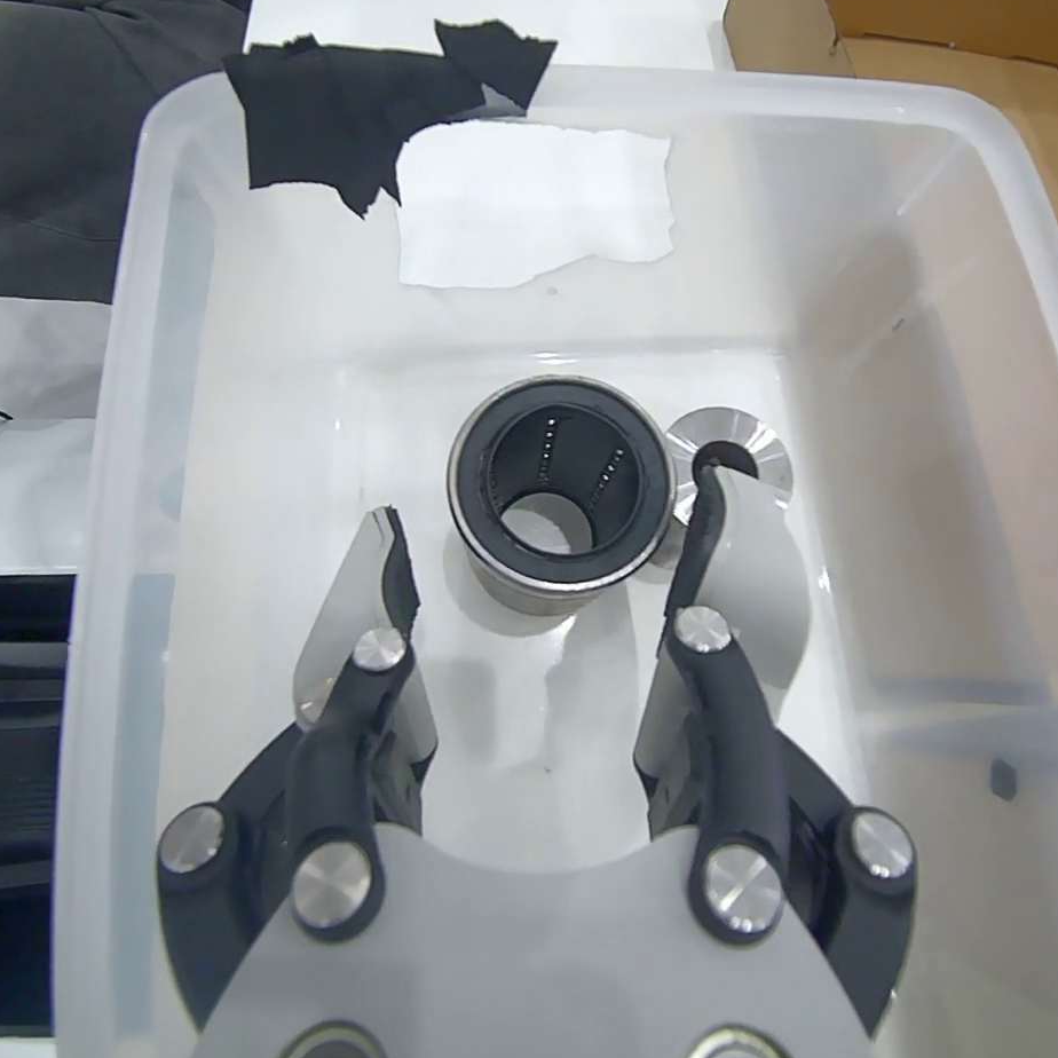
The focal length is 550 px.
Quick question, how long is the paper label? In cm, please. Tell me briefly. -> At full length, the paper label measures close to 7.0 cm.
